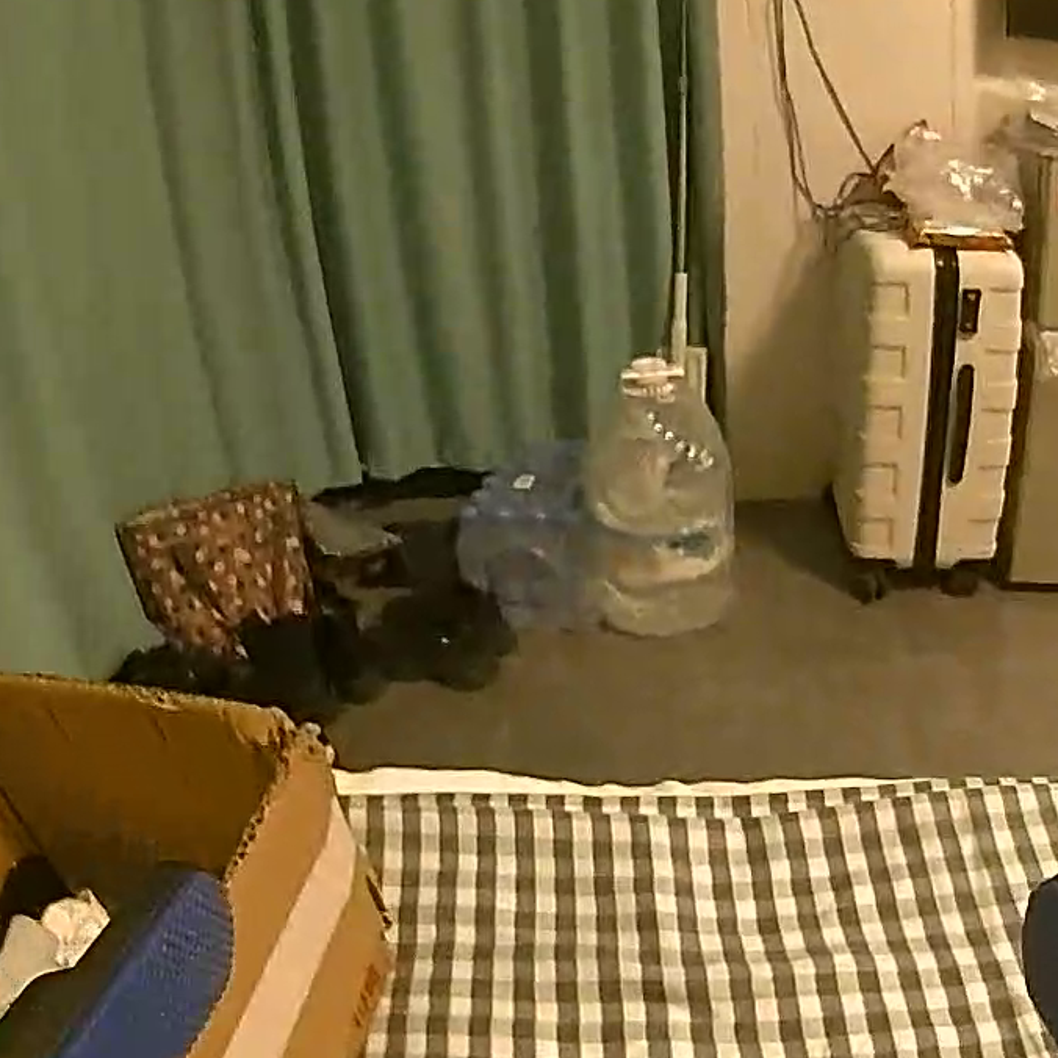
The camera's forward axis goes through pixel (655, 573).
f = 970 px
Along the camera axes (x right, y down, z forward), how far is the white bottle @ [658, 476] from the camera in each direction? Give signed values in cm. 5.5, -18.9, 148.2
